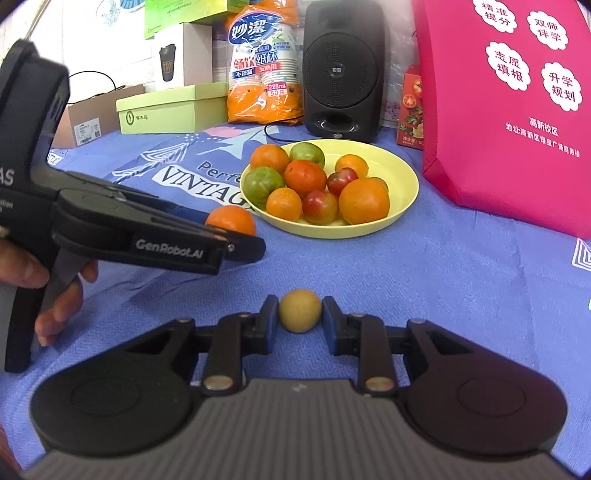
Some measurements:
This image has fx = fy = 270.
Measured point to point, the small yellow fruit at pixel (300, 310) and the surface at (416, 252) are 12 cm apart.
Measured point to point, the surface at (184, 297) and the surface at (435, 136) are 26 cm apart.
Measured point to point, the surface at (470, 107) and the surface at (485, 148) are 5 cm apart.
Measured point to point, the surface at (416, 165) and the surface at (387, 51) are 21 cm apart.
Between the small yellow fruit at pixel (300, 310) and the surface at (416, 252), the nearer to the camera turns out to be the small yellow fruit at pixel (300, 310).
Looking through the camera, the surface at (387, 51) is about 36 cm away.
